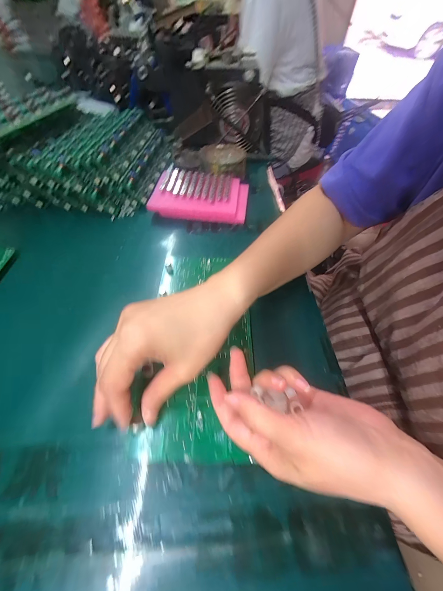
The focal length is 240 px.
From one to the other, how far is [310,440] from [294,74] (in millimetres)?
1054

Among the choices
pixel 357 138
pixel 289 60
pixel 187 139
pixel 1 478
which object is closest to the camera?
pixel 1 478

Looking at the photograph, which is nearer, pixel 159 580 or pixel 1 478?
pixel 159 580

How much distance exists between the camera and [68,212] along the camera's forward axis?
1.287 ft

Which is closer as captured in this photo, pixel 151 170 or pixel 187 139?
pixel 151 170

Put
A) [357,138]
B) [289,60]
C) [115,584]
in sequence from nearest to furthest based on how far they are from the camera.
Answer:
[115,584] < [289,60] < [357,138]

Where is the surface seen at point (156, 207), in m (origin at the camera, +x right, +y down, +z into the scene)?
(-0.106, -0.143, 0.382)

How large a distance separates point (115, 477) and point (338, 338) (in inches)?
11.03

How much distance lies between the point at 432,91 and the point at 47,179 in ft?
1.484

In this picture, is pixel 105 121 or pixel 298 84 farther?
pixel 298 84

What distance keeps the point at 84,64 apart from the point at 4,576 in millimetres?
1024

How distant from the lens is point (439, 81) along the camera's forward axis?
0.179 metres

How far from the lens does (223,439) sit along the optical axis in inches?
7.56

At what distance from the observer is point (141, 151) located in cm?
45.0

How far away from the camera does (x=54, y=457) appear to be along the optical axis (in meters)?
0.188

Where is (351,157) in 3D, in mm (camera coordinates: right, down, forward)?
(143, -152, 260)

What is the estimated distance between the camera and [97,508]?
0.172 m

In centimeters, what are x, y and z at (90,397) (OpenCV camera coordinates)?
(-11.8, 9.2, 21.4)

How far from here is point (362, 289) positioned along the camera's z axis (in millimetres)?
273

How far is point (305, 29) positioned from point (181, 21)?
0.726m

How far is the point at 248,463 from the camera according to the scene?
0.600 feet

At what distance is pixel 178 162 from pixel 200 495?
1.793ft

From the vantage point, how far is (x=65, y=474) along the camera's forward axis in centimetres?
18.3
